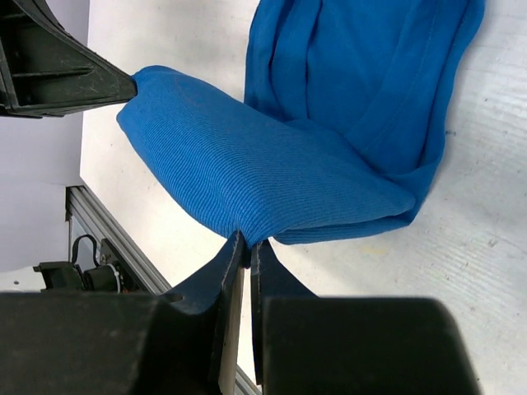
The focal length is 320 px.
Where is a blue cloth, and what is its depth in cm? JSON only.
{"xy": [347, 127], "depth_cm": 26.3}
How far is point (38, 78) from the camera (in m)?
0.230
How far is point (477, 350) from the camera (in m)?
0.221
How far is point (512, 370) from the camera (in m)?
0.208
